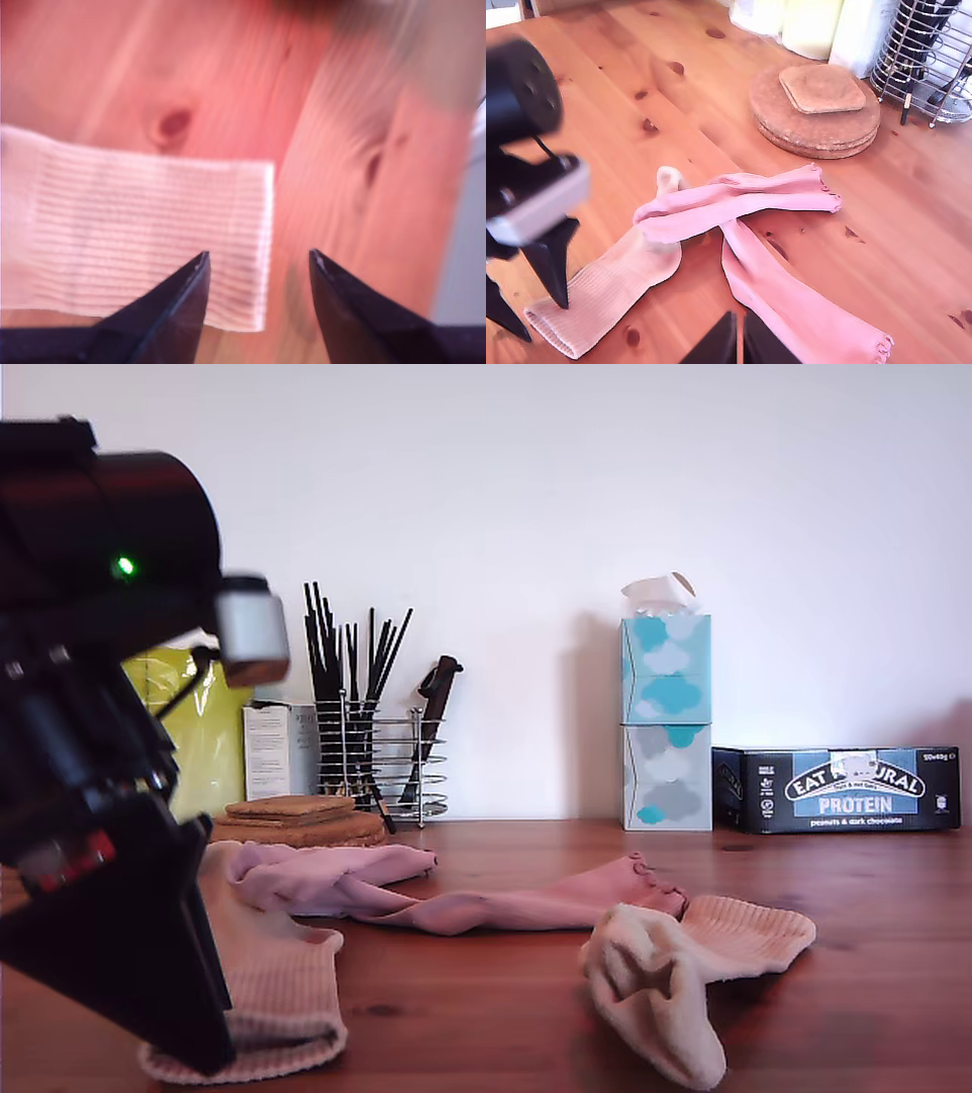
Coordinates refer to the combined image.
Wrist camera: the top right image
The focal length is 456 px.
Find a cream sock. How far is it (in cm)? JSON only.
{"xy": [605, 283], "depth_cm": 43.4}
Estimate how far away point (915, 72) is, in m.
0.657
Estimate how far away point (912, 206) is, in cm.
55.9
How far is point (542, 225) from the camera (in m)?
0.282
